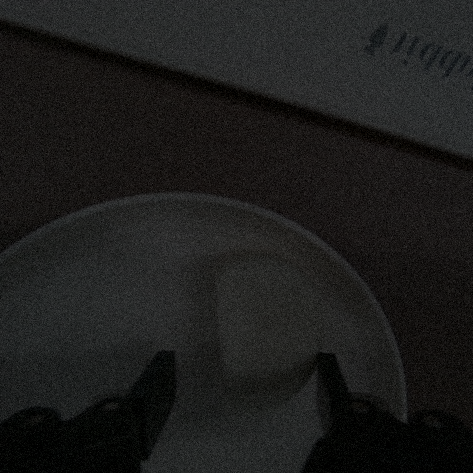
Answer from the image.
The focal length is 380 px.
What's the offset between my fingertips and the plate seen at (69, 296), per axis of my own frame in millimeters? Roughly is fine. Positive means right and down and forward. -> -74, -39, 0
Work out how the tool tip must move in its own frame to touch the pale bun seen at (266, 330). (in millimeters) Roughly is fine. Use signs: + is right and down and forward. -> 9, -31, -19
